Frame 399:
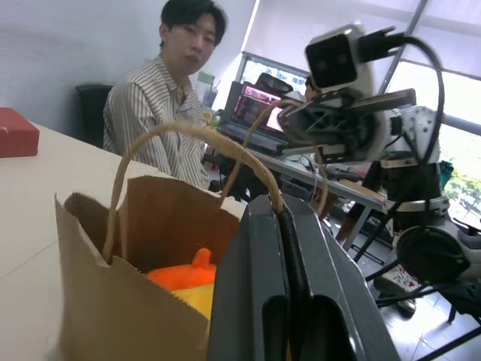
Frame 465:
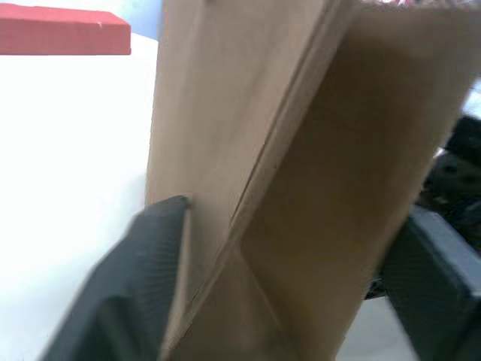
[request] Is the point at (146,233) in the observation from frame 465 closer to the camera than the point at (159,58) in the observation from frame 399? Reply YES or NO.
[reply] YES.
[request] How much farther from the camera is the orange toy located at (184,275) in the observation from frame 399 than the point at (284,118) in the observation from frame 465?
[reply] 22 cm.
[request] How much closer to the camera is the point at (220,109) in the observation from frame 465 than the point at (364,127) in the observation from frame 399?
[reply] 16 cm.
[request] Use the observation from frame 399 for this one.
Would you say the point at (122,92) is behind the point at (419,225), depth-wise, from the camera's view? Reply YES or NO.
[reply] YES.
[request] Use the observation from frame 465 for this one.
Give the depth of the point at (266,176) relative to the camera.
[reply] 6 cm.
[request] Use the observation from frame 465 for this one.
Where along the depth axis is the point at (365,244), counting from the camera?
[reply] 8 cm.
